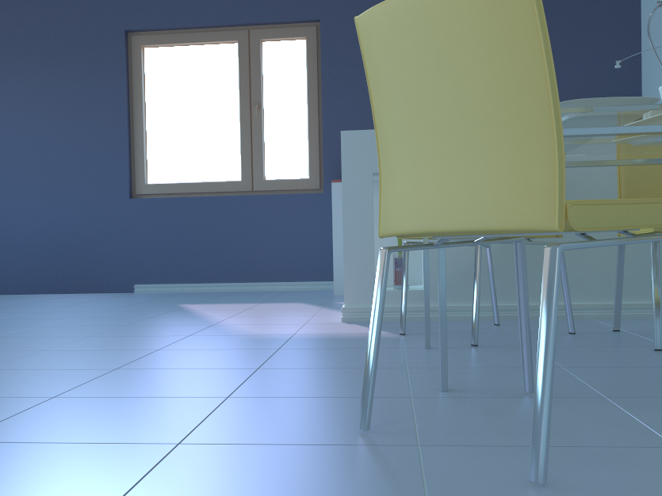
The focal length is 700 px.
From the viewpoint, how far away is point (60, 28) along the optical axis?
210 inches

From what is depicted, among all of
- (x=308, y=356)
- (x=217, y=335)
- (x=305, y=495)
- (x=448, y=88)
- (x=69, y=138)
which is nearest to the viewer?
(x=305, y=495)

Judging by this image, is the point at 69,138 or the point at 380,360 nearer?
the point at 380,360

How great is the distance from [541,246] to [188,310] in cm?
179

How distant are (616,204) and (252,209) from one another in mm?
4316

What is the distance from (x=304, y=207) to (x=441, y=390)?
374cm

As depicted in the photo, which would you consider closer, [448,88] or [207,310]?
[448,88]

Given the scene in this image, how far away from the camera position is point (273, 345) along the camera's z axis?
7.43 ft

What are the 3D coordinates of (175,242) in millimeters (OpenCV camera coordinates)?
(-1166, -44, 5255)

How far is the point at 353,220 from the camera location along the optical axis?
2945mm

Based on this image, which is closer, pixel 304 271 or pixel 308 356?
pixel 308 356

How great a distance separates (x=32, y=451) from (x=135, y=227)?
170 inches

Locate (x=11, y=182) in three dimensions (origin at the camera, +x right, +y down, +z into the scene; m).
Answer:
(-2.45, -0.50, 5.36)

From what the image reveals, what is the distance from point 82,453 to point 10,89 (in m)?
4.98

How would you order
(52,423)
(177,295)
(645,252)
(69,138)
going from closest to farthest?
(52,423), (645,252), (177,295), (69,138)

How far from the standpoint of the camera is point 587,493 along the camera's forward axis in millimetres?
883

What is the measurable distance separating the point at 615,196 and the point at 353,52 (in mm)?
2761

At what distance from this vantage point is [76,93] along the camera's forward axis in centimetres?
531

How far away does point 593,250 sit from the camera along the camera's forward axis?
2.87 meters

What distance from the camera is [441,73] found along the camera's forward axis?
1043 mm

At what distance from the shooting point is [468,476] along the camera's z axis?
953 mm

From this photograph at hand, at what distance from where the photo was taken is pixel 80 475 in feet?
3.22

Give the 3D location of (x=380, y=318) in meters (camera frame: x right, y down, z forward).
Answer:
(0.08, 0.12, 1.19)
